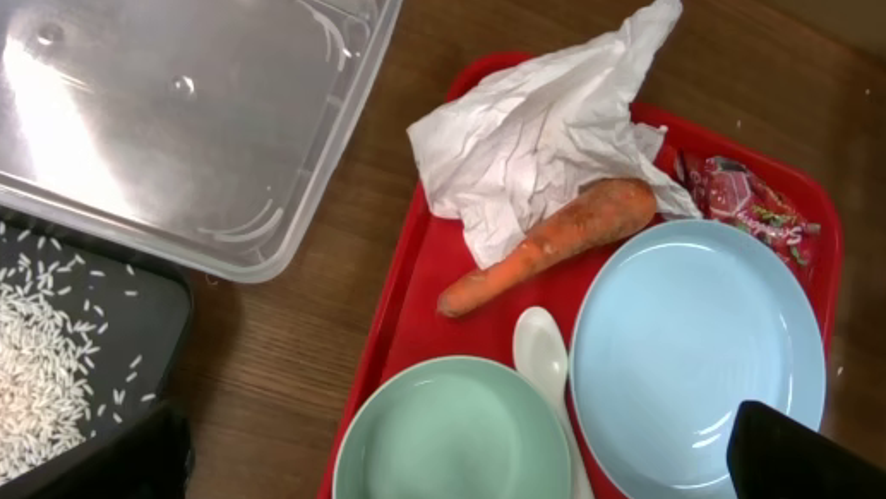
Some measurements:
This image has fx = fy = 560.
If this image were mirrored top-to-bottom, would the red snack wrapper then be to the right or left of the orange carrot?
right

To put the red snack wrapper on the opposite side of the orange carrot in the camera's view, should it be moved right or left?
left

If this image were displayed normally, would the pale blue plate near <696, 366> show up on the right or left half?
right

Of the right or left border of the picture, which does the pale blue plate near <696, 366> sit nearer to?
right

